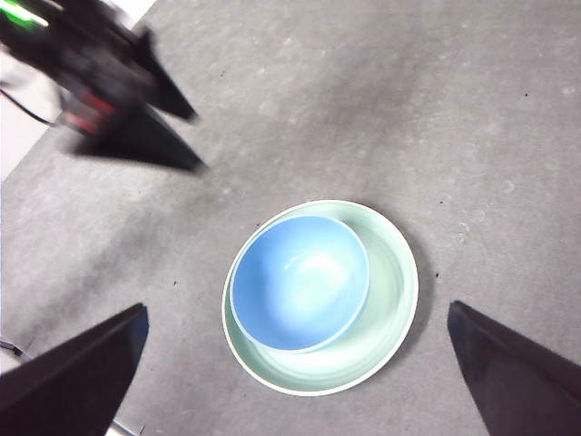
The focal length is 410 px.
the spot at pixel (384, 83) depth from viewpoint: 56 cm.
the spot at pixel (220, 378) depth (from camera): 41 cm.
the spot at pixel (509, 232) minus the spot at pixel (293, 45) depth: -28 cm.
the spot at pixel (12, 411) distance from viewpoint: 7 cm.
